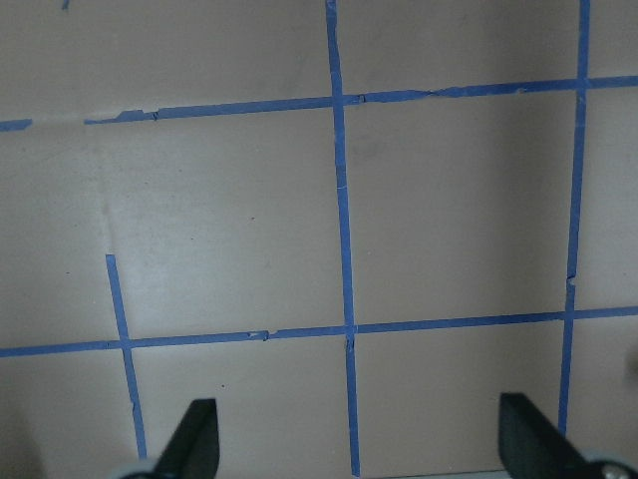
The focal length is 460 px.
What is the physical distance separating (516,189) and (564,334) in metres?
0.174

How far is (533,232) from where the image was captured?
1.579 feet

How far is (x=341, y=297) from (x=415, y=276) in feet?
0.268

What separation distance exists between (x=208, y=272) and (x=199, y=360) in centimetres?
10.3

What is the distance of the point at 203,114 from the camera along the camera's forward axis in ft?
1.491

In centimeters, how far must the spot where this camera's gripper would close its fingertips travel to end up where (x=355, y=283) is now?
33.5

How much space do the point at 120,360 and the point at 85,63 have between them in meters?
0.312

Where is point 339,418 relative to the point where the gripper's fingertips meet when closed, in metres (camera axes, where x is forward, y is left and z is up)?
(0.371, -0.009, -0.147)

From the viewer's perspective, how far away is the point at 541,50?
17.35 inches

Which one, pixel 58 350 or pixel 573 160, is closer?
pixel 573 160

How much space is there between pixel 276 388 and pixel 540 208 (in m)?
0.344

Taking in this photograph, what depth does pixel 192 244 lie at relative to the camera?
0.484 m

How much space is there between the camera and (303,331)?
507 mm

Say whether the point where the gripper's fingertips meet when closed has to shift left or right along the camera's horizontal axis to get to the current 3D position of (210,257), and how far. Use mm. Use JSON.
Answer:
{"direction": "left", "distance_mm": 128}

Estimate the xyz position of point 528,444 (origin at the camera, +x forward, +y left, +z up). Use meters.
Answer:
(0.123, -0.055, -0.055)

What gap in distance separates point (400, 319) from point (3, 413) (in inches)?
18.37

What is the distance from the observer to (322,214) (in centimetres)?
47.7

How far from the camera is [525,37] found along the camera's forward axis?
1.437 ft

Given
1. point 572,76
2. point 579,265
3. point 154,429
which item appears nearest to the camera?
point 572,76

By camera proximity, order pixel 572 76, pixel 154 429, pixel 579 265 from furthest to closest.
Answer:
pixel 154 429
pixel 579 265
pixel 572 76

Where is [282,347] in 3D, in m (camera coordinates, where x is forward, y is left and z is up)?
(0.511, 0.042, -0.119)

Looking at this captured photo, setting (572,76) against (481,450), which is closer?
(572,76)

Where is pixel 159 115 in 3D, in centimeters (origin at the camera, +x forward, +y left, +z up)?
(45.4, 15.9, 12.2)

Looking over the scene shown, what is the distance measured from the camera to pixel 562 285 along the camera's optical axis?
0.495 m

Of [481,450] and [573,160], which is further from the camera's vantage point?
[481,450]

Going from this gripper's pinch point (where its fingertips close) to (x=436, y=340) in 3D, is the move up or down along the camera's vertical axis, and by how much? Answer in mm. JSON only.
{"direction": "down", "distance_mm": 53}

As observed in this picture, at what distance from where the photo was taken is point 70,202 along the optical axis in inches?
18.66
